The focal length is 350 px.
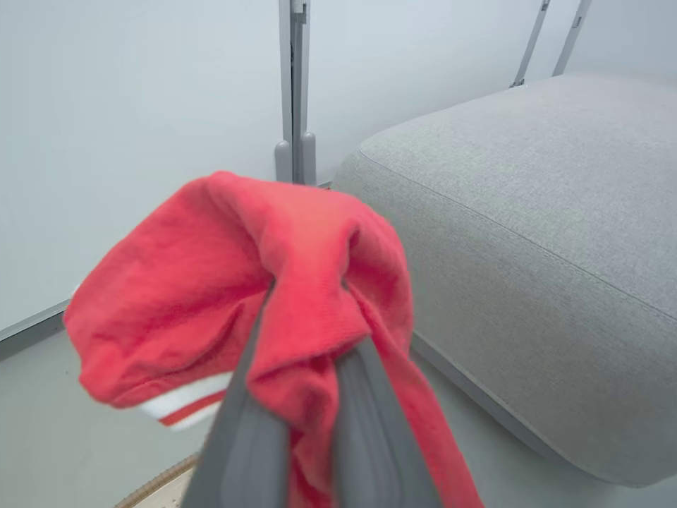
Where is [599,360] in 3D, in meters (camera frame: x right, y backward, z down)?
(0.256, -0.347, 0.105)

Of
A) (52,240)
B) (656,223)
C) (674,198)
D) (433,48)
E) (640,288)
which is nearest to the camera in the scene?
(640,288)

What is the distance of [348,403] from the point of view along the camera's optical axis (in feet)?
0.208

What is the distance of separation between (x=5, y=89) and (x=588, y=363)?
761mm

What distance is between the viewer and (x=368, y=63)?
0.832 metres

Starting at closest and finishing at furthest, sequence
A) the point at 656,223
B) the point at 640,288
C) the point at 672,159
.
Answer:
the point at 640,288, the point at 656,223, the point at 672,159

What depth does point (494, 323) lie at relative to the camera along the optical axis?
0.425 meters

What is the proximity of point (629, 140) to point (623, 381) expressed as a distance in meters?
0.388

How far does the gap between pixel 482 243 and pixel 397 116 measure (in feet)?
2.369

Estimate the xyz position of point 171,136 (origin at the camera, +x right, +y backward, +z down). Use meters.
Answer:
(-0.299, -0.592, -0.211)

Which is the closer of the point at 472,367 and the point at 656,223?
the point at 656,223

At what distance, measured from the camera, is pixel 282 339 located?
6.7 centimetres

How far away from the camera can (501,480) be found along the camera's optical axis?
511 millimetres

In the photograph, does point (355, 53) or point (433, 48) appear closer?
point (355, 53)

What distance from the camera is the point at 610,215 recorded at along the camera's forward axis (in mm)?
385

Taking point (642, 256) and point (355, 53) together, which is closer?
point (642, 256)

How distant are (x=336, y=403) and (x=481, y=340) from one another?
0.434m

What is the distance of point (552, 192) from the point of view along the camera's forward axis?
41.6 cm

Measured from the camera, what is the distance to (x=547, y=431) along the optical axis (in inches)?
16.73

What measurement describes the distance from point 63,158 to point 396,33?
2.546ft

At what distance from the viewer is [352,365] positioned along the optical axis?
68 mm

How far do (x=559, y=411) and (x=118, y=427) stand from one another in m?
0.620

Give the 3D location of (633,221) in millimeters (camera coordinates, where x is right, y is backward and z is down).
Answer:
(317, -378, -35)
